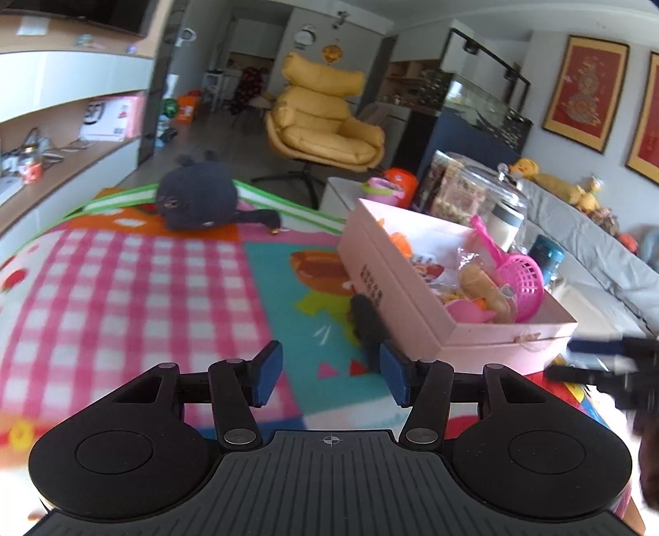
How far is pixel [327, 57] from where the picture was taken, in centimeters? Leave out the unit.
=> 436.0
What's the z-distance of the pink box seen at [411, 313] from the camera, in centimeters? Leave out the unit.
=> 20.2
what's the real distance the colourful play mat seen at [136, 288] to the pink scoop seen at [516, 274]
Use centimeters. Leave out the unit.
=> 36.2
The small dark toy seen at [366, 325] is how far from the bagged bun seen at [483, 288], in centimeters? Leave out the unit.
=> 12.9
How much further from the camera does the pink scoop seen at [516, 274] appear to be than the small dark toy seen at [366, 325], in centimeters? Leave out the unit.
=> 6.0
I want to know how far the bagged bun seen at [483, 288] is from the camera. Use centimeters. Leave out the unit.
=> 27.2
